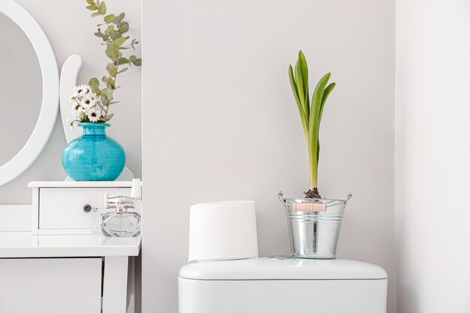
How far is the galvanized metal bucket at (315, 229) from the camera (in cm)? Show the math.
Endpoints: (277, 195), (352, 195)
Physical span ≈ 15.4 cm
Apparent span = 352 − 277 = 75 px
Focal length ≈ 560 px
Distance from the camera = focal length × physical span ÷ apparent span = 560 × 15.4 ÷ 75 = 115.0 cm
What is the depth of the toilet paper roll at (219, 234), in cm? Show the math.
Endpoints: (189, 230), (257, 230)
Physical span ≈ 14.3 cm
Apparent span = 257 − 189 = 68 px
Distance from the camera = focal length × physical span ÷ apparent span = 560 × 14.3 ÷ 68 = 117.8 cm
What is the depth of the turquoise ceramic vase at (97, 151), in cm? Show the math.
Endpoints: (61, 156), (126, 156)
Physical span ≈ 19.4 cm
Apparent span = 126 − 61 = 65 px
Distance from the camera = focal length × physical span ÷ apparent span = 560 × 19.4 ÷ 65 = 167.1 cm
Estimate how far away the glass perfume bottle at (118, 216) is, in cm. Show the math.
Endpoints: (120, 195), (120, 237)
Physical span ≈ 10.6 cm
Apparent span = 237 − 195 = 42 px
Distance from the camera = focal length × physical span ÷ apparent span = 560 × 10.6 ÷ 42 = 141.3 cm
